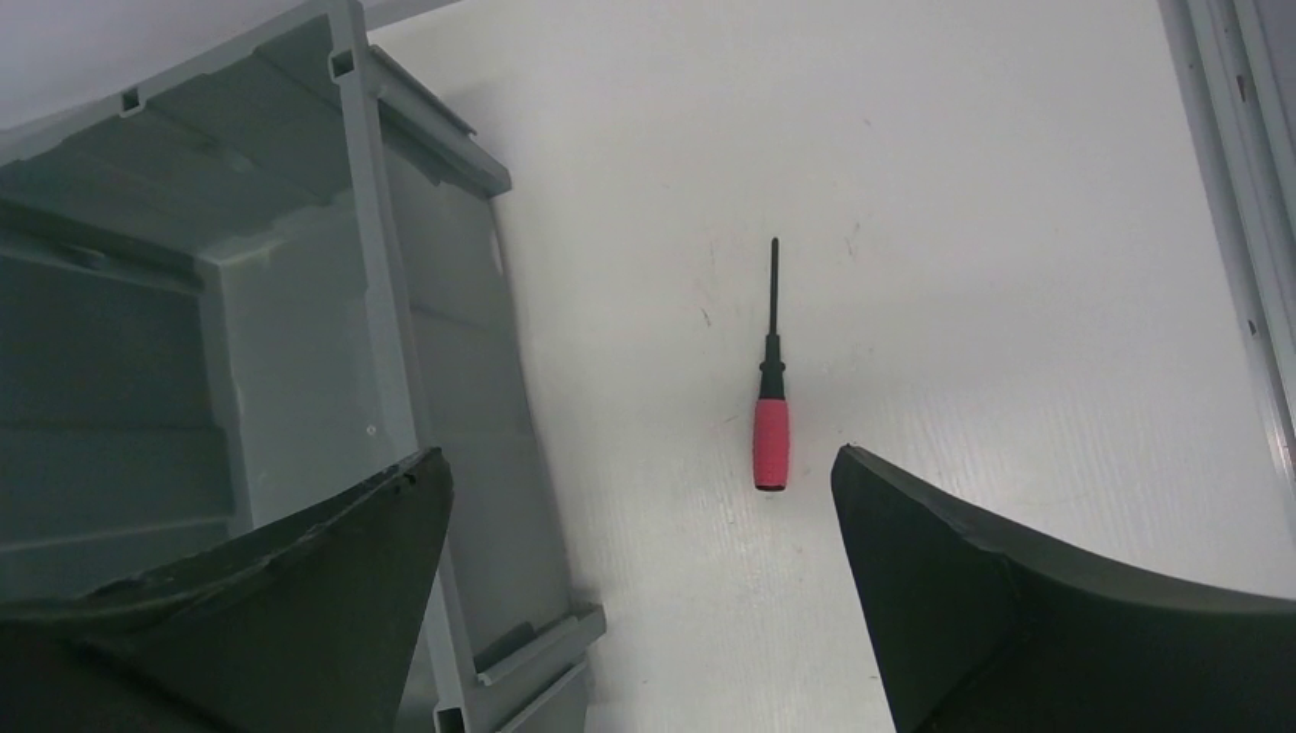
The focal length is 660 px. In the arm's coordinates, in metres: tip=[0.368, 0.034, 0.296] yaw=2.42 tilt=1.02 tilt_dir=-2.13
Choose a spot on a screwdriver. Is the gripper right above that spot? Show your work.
Screwdriver: at (771, 439)
Where the gripper would land: (761, 450)
Offset right in the image ≈ 0.006 m
Offset up in the image ≈ 0.007 m
Image right, in the arm's axes = (cos(yaw), sin(yaw)) = (cos(2.42), sin(2.42)) = (-0.751, 0.661)
Image up, in the arm's axes = (-sin(yaw), cos(yaw)) = (-0.661, -0.751)
Move = offset right × image right + offset up × image up = 0.006 × (-0.751, 0.661) + 0.007 × (-0.661, -0.751) = (-0.009, -0.001) m
New position = tip + move = (0.368, 0.034) + (-0.009, -0.001) = (0.359, 0.033) m
Length of the move = √((-0.009)² + (-0.001)²) = 0.009 m
Lined up (within 0.02 m)? 0.009 < 0.02, so yes
